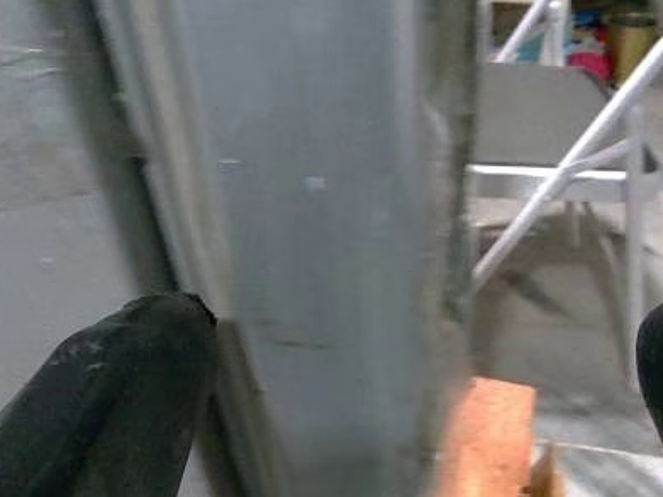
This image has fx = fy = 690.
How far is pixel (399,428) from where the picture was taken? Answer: approximately 120 millimeters
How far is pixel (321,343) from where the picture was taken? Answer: approximately 108 millimeters
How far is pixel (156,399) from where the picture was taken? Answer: approximately 80 millimeters
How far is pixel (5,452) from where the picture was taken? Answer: approximately 64 millimeters
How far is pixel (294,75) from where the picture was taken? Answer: approximately 85 millimeters
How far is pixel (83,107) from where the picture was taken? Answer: approximately 92 millimeters
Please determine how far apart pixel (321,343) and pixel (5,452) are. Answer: approximately 53 millimeters
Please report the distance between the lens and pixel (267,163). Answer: approximately 92 millimeters
